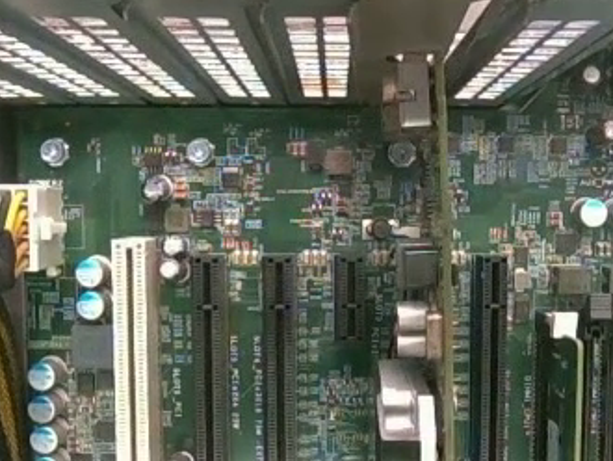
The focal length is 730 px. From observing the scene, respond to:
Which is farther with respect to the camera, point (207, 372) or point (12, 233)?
point (207, 372)

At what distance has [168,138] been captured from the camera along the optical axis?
218 mm

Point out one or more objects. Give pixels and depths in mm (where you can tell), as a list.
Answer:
- motherboard (242, 183): 217 mm
- gpu (415, 424)

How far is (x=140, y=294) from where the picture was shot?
20.6cm

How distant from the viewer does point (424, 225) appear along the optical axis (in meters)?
0.21

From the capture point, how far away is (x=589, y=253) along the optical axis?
213 millimetres

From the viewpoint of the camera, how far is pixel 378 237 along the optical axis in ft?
0.70

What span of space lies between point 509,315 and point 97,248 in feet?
0.40

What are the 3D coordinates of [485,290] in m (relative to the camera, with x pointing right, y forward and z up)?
(0.052, 0.208, -0.018)

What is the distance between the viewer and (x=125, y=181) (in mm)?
219

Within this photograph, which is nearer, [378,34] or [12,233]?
[378,34]

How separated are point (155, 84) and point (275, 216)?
0.05 metres

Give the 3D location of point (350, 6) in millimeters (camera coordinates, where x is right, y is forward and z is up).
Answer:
(7, 115, 35)

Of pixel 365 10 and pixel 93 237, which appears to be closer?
pixel 365 10

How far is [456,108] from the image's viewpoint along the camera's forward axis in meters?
0.21

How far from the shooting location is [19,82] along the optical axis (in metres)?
0.18

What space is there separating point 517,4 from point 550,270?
117 millimetres

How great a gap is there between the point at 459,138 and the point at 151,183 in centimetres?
8.9
